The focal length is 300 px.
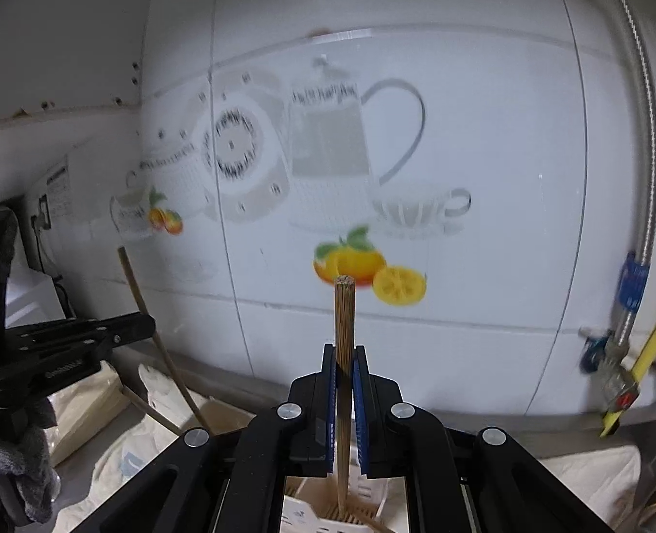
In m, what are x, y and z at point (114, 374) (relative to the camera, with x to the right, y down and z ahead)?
(-0.399, 0.194, 0.420)

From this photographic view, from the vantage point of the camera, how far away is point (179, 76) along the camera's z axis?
0.246 meters

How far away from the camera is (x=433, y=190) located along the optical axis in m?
0.210

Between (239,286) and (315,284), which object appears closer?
(315,284)

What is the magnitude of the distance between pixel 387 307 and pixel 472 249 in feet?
0.294

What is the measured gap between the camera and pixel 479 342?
23.7cm

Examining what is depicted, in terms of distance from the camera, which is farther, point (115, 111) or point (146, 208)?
point (146, 208)

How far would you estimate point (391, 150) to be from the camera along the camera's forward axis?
21.0 cm

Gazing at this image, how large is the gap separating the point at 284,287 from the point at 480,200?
0.193 meters

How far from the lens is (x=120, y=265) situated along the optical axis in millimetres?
387

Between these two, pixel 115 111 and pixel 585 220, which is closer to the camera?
pixel 585 220

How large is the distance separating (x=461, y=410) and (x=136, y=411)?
0.531 meters

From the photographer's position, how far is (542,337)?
213 mm

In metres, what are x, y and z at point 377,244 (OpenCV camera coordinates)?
(0.040, -0.018, 0.241)

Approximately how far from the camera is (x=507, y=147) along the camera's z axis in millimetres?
178

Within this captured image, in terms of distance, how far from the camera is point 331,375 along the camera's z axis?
0.097m

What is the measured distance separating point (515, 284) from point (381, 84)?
19.1 centimetres

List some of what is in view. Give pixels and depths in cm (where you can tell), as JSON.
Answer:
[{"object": "cloth", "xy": [583, 473]}, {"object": "white slotted utensil holder", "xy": [341, 531], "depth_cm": 18.1}]
